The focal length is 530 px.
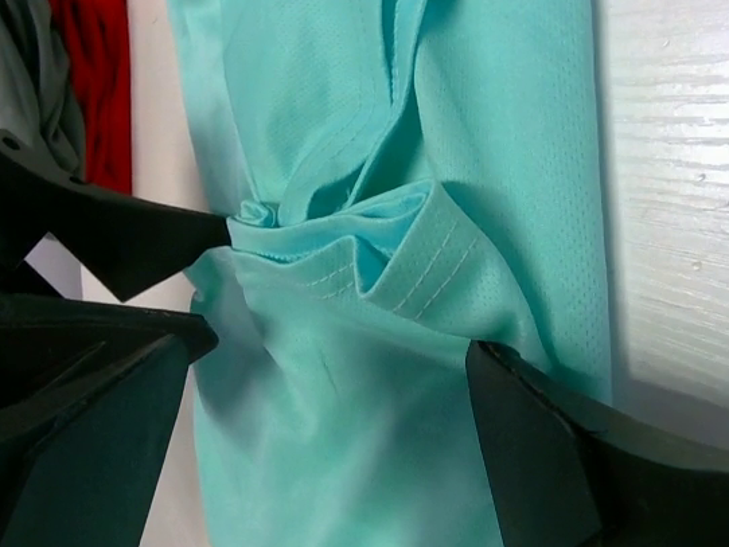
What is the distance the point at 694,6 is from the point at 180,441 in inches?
15.18

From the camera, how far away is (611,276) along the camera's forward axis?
118 millimetres

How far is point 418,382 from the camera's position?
158mm

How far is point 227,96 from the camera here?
23.4 cm

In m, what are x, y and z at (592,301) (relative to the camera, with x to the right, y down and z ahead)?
(0.050, 0.006, 0.116)

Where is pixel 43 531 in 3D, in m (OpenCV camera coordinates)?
(-0.050, 0.040, 0.078)

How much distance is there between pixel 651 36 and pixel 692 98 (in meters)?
0.02

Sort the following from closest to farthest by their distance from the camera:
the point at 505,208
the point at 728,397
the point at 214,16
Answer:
the point at 728,397 → the point at 505,208 → the point at 214,16

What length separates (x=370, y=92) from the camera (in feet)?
0.52

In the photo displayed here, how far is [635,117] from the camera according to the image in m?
0.11

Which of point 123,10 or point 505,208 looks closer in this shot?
point 505,208

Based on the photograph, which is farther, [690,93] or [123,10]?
[123,10]

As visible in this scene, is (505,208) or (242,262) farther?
(242,262)

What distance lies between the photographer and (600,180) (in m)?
0.12

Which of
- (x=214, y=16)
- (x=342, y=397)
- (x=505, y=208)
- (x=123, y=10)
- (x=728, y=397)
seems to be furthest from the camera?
(x=123, y=10)

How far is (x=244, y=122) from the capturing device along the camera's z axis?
21.4cm

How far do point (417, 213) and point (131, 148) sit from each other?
35.0 cm

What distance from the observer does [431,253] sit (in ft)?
0.43

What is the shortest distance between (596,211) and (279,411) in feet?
0.49

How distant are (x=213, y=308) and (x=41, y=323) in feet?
0.33

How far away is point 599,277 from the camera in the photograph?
0.379 ft

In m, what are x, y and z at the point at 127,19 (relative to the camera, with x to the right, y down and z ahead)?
(-0.176, -0.188, 0.388)

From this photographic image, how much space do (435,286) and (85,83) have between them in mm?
367
